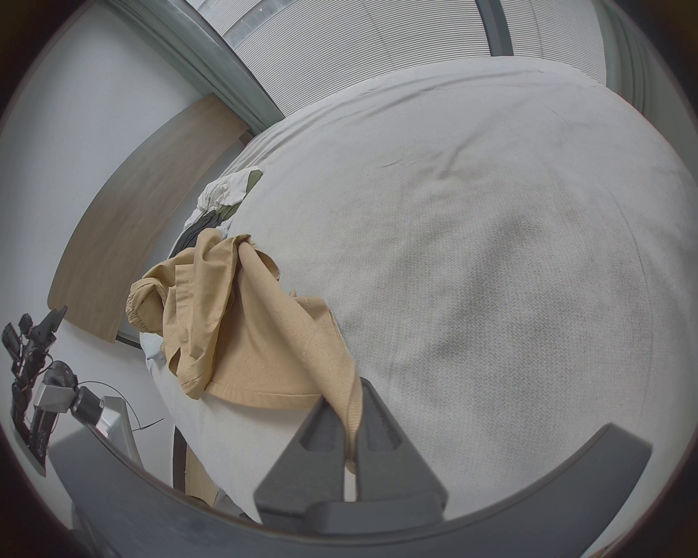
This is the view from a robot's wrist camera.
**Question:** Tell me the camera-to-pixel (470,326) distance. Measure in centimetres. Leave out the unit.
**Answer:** 10.6

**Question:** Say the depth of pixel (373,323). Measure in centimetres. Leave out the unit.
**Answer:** 14.3

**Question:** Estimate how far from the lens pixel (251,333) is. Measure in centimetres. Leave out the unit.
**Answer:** 15.6

